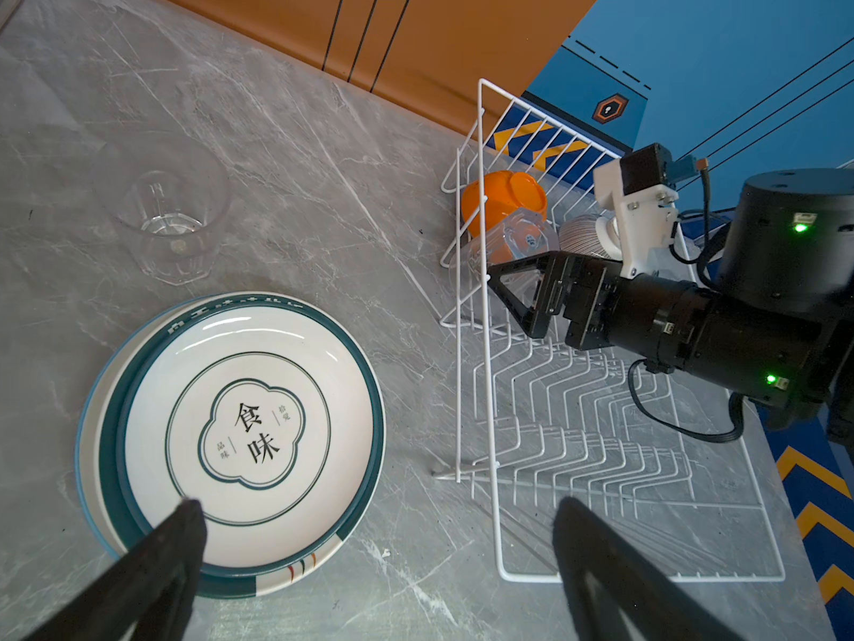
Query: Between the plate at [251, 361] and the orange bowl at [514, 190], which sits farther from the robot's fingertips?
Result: The orange bowl
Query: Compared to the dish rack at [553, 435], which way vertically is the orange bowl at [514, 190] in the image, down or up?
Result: Up
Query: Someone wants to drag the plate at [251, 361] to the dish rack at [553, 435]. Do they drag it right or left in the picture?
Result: Right
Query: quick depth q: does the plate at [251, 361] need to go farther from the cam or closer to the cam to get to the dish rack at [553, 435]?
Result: Farther
